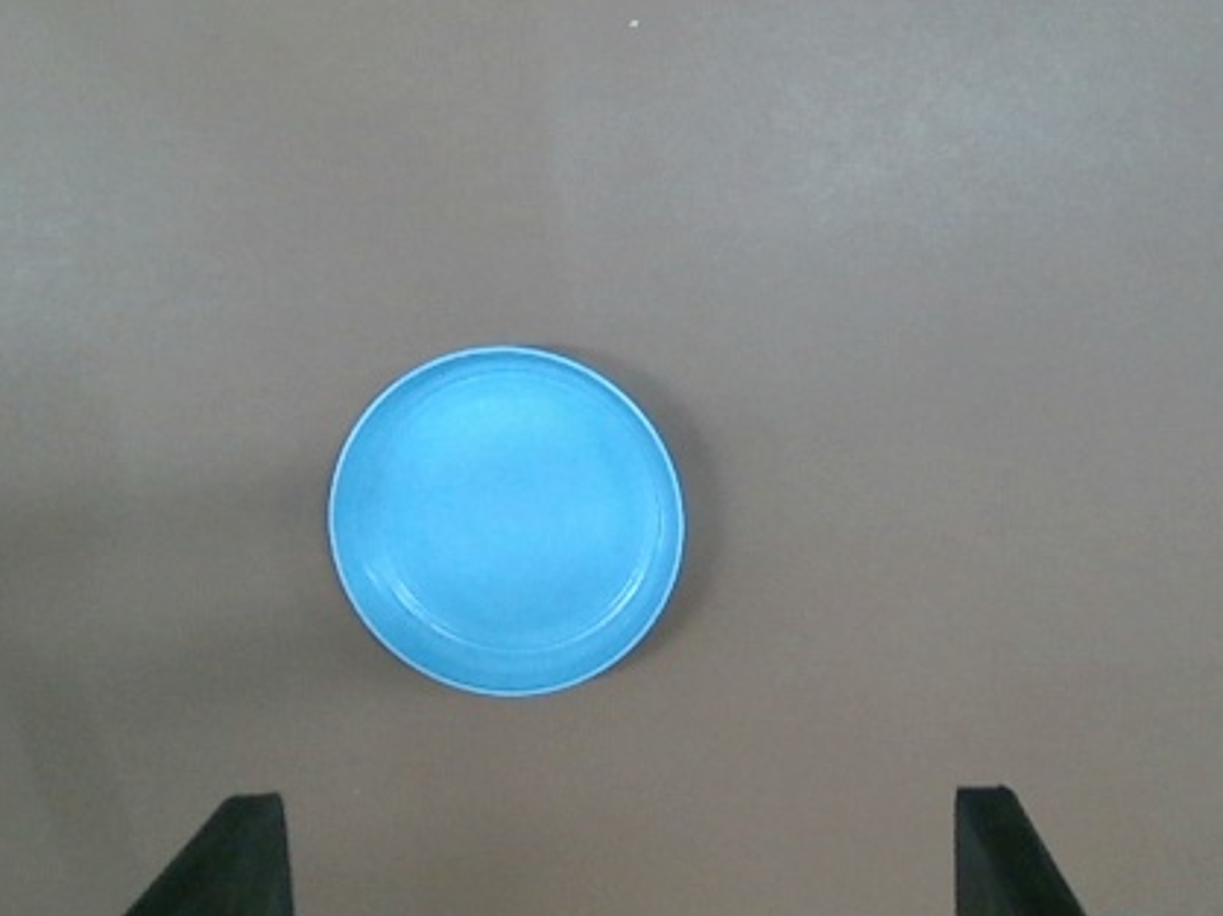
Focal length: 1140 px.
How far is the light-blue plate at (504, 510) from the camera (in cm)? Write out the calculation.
Physical size ≈ 19.9 cm
Edges: (329, 522), (683, 522)
Apparent size = 683 - 329 = 354 px
Distance from the camera = focal length × physical size / apparent size = 1140 × 19.9 / 354 = 64.1 cm
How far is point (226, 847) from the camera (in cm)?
13.2
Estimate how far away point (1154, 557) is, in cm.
63.8
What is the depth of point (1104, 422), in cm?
63.0
